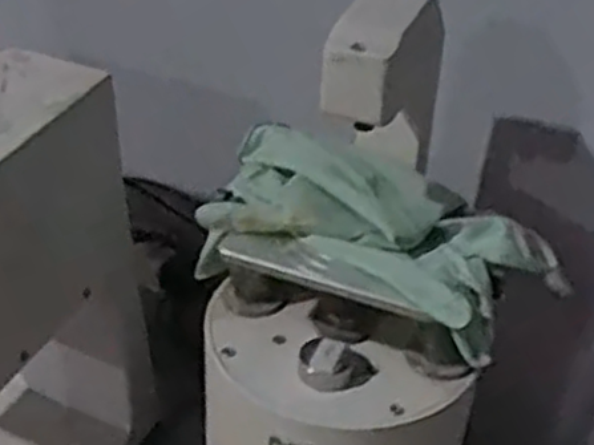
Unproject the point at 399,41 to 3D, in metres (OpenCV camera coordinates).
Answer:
(0.059, -0.105, 0.568)

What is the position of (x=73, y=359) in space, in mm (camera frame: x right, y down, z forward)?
(-257, 158, 1042)

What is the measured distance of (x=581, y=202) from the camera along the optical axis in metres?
0.78

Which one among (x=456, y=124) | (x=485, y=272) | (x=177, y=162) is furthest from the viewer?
(x=177, y=162)

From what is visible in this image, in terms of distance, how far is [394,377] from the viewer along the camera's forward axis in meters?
0.67

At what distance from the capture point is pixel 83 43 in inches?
28.89

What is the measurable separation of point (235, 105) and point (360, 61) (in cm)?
32.6

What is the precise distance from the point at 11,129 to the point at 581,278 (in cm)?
47.5

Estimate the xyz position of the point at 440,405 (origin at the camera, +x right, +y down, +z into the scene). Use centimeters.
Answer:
(9.9, 12.8, 65.3)

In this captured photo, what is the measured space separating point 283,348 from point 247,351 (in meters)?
0.03

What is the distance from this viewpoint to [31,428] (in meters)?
0.97

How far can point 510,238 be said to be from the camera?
2.079 ft

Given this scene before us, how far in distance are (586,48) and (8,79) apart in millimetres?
443

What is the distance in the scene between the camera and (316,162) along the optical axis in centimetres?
67.3

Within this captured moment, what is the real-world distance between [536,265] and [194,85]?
13.69 inches

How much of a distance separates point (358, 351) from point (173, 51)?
0.30 metres

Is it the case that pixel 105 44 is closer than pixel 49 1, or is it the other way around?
pixel 49 1

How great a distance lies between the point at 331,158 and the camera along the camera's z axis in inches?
26.41

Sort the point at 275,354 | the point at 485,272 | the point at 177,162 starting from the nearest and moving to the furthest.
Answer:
the point at 485,272
the point at 275,354
the point at 177,162

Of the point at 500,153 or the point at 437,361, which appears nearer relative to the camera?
the point at 437,361

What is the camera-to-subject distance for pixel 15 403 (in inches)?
37.86

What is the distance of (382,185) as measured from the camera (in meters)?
0.66

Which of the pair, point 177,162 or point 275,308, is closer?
point 275,308
